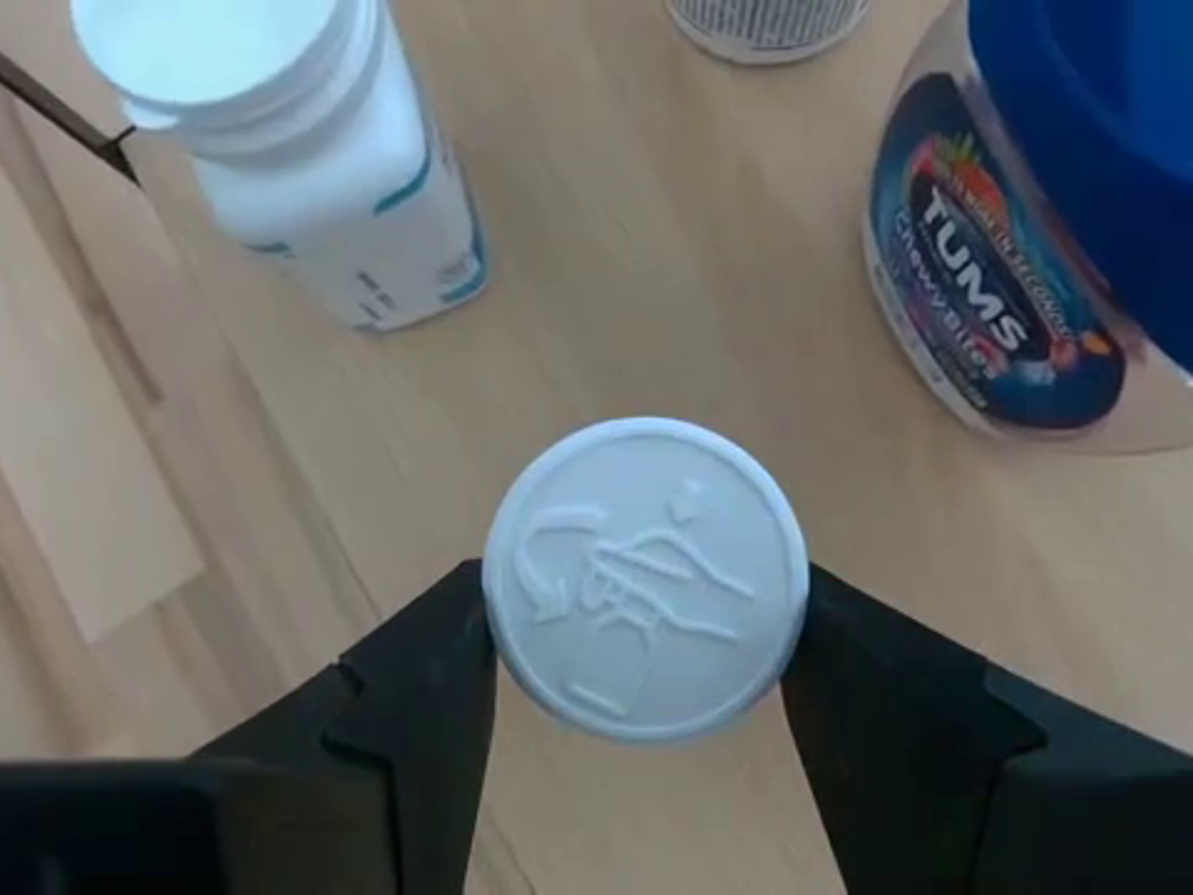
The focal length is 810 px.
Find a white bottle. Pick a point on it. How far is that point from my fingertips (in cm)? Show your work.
Where the fingertips would meet: pixel (647, 588), depth ≈ 10.9 cm
White bottle: pixel (306, 152), depth ≈ 11.9 cm
Ahead = object depth - fingertip depth = 11.9 - 10.9 = 1.0 cm
Right of the fingertips ≈ -4.9 cm
Down from the fingertips ≈ -6.3 cm
Distance = sqrt(ahead^2 + right^2 + down^2) = sqrt(1.0^2 + (-4.9)^2 + (-6.3)^2) = 8.0 cm
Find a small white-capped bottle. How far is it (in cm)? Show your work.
Position in the image: (642, 612)
Edge pixels: (483, 580), (809, 580)
Size in the image = 809 - 483 = 326 px
Physical size ≈ 3.8 cm
Distance from the camera = focal length * physical size / size in the image = 810 * 3.8 / 326 = 9.4 cm
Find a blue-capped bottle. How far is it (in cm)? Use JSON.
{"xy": [1122, 224], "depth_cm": 9.5}
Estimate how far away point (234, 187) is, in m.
0.123
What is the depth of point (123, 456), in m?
0.238
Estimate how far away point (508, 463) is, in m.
0.178
